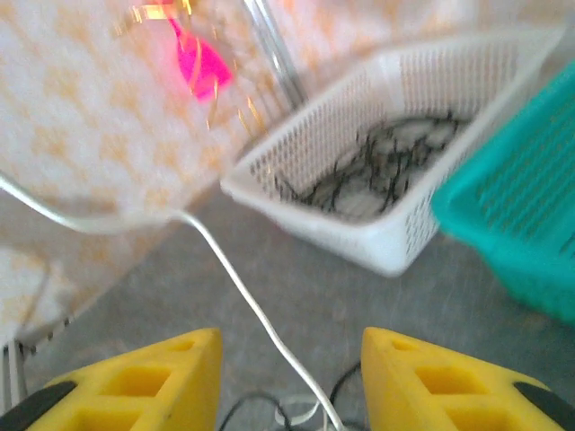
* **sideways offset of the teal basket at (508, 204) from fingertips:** right by 17.2 centimeters
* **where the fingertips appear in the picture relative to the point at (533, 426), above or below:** above
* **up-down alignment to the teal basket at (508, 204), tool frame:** down by 4.3 centimeters
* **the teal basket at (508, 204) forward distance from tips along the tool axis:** 18.3 centimeters
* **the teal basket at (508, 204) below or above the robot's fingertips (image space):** above
